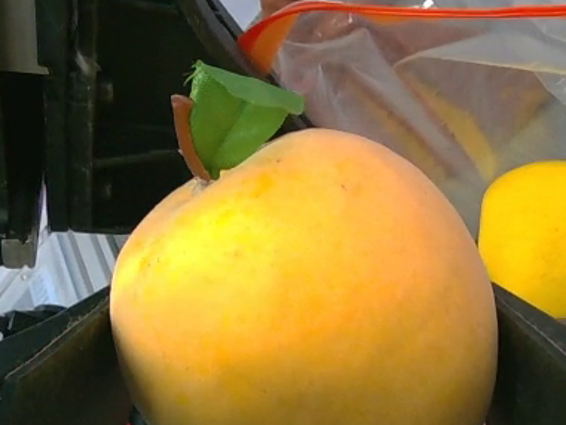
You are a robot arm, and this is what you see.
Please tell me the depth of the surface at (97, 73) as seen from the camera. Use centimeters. Somewhere near 12.6 cm.
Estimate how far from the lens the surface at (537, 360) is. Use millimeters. Approximately 101 mm.
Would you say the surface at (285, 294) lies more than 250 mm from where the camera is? No
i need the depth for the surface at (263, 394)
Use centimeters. It's roughly 9.9 cm from the lens.
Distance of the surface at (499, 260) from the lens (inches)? It's about 11.5 in away.
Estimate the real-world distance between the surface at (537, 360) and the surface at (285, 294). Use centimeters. Around 4.6 cm.
